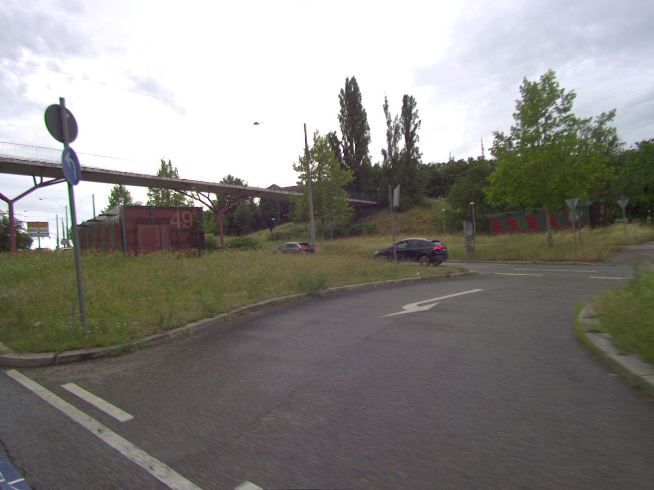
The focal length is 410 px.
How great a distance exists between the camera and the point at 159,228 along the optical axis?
20.6 meters

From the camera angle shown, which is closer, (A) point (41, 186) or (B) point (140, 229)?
(B) point (140, 229)

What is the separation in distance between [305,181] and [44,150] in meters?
22.2

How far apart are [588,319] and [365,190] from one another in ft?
228

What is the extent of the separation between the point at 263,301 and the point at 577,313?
21.3ft

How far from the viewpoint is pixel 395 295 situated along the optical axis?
11.1m

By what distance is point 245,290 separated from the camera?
11.3 m

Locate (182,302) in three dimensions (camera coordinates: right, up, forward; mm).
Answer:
(-3430, -1331, 9494)

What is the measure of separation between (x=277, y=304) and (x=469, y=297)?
469 cm

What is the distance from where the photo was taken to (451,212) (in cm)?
6008

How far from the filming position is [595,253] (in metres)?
25.0

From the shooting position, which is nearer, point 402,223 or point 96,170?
point 96,170

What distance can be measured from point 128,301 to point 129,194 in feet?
234

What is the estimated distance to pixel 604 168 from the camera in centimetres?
2587

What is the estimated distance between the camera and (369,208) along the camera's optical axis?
226 feet

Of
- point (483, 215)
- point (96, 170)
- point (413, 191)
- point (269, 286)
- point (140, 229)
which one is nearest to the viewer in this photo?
point (269, 286)

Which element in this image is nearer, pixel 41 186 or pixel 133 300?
pixel 133 300

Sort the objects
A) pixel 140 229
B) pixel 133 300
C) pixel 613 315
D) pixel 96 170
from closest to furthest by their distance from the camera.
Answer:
1. pixel 613 315
2. pixel 133 300
3. pixel 140 229
4. pixel 96 170

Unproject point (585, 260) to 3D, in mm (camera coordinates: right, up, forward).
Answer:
(14505, -850, 23694)

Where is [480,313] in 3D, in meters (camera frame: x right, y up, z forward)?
(2.93, -1.28, 7.97)

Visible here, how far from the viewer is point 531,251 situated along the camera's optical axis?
2606 centimetres

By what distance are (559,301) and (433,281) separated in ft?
16.4

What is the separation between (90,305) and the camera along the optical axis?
29.2 feet
